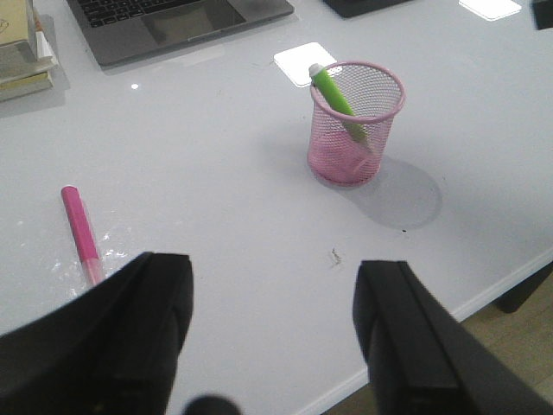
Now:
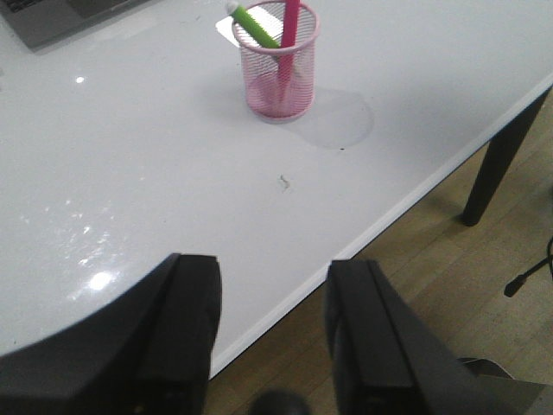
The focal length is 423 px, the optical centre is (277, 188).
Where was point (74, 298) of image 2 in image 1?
hidden
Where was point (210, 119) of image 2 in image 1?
[267, 171]
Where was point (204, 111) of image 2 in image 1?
[262, 161]
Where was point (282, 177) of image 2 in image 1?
[333, 251]
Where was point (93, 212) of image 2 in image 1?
[131, 251]
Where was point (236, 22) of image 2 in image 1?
[315, 85]
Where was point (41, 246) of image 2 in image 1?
[71, 279]
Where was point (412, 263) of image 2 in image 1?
hidden
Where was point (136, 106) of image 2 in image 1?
[194, 144]
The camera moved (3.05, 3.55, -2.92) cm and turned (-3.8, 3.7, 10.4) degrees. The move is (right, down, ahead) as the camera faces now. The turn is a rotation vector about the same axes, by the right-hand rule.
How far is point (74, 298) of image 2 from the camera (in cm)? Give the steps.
Match in image 1: hidden, so can't triangulate
Depth by eye ≈ 37.4 cm
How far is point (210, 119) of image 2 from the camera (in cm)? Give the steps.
Match in image 1: (267, 171)
Lens distortion: small
Without the rotation = (267, 171) rotated by (3.8, -3.7, -10.4) degrees = (234, 147)
Disparity in y = 147 - 119 = 28 px
Pixels from centre = 147 - 188 = -41 px
Depth = (focal length · move down - pixels from centre · move ahead) / disparity = (423 · 3.55 - (-41) · (-2.92)) / 28 = (1501.65 - 119.72) / 28 = 1381.93 / 28 = 49.4 cm
